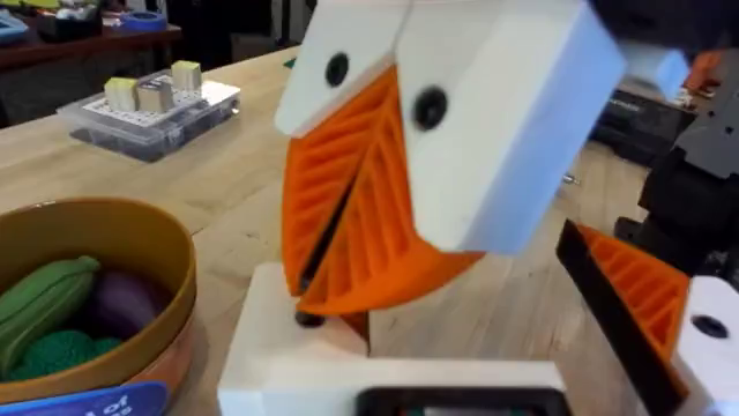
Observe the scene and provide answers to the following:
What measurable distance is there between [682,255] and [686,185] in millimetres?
70

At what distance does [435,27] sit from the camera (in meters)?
0.12

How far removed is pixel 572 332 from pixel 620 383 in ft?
0.17

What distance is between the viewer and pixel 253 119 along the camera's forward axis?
62.5cm

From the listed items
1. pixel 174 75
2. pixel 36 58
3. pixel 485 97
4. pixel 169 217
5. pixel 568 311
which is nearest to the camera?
pixel 485 97

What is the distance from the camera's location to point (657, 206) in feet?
1.23

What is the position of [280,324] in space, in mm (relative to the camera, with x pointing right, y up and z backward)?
(-22, -29, -109)

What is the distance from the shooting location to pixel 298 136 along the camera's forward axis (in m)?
0.17

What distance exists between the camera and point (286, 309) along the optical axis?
126mm

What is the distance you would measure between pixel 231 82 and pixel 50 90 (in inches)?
86.08

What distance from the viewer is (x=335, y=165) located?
154 mm

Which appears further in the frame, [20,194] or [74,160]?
[74,160]

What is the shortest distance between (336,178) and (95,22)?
149.3 cm

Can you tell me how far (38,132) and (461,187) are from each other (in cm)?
59.9

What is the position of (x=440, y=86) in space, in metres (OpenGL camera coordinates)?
(0.020, 0.034, -0.113)

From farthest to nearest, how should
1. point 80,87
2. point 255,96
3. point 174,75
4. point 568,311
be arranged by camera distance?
point 80,87 > point 255,96 > point 174,75 > point 568,311

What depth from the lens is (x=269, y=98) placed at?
69.6cm

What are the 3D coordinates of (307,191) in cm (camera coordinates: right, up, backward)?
(-2.3, 0.8, -16.2)

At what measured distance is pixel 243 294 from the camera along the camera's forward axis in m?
0.36

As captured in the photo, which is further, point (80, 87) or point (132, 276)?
point (80, 87)

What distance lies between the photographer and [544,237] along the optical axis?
488mm

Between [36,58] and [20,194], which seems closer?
[20,194]

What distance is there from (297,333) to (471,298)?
31.5cm
